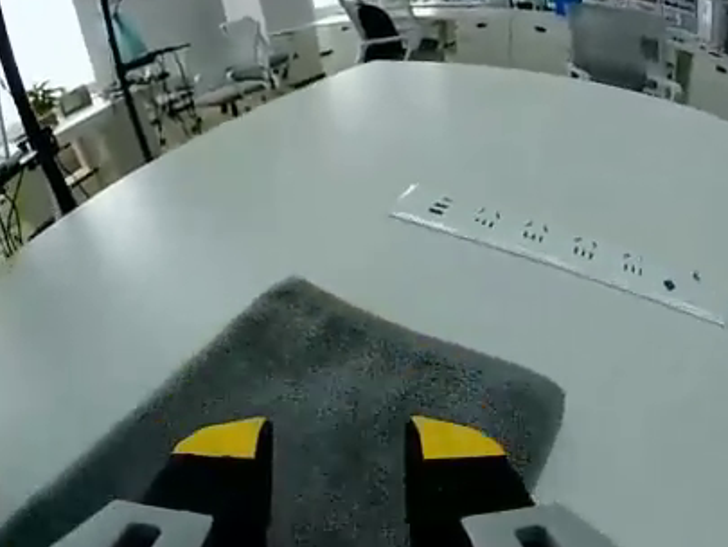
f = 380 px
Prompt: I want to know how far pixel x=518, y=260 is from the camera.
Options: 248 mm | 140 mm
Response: 248 mm

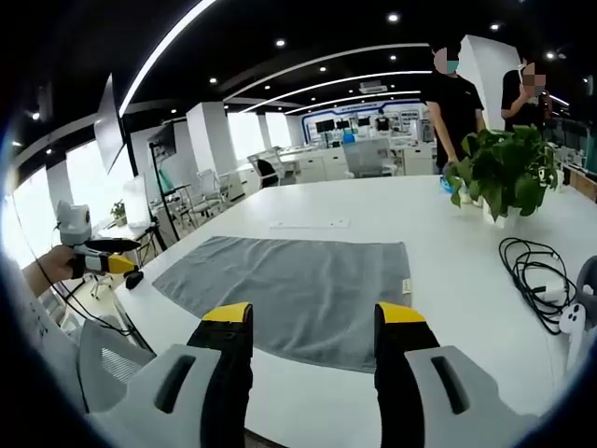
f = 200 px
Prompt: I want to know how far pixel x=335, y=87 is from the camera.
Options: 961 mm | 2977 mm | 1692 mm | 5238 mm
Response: 5238 mm

